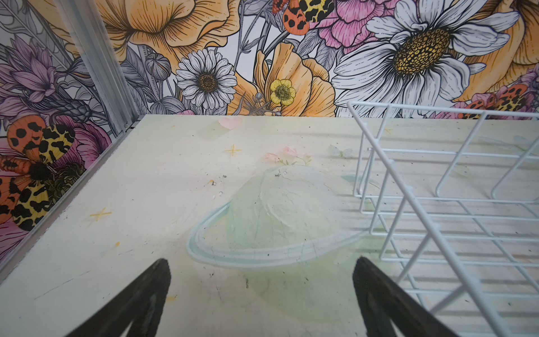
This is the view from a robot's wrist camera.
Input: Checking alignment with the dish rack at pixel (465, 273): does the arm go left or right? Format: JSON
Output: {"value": "right"}
